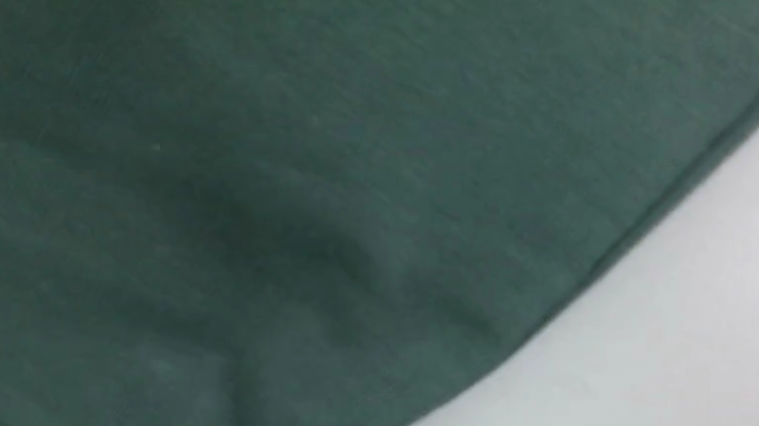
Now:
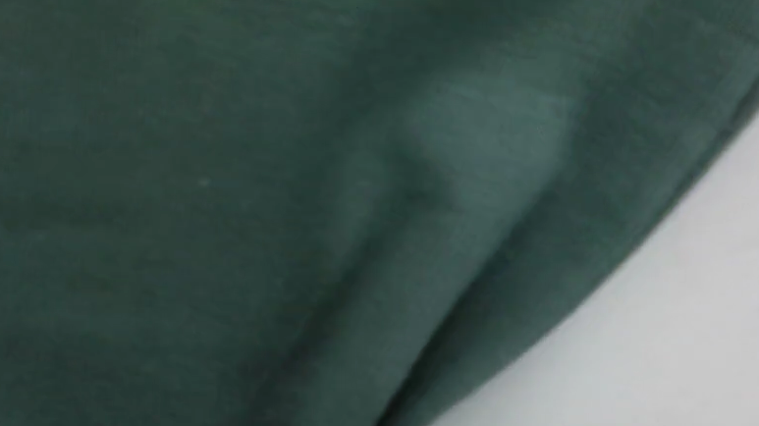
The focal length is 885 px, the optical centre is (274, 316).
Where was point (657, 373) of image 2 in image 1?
out of view
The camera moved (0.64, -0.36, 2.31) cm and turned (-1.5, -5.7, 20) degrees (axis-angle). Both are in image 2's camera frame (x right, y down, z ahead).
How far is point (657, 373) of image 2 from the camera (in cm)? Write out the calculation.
Same point in image 1: out of view, so can't triangulate
Depth ≈ 11.7 cm
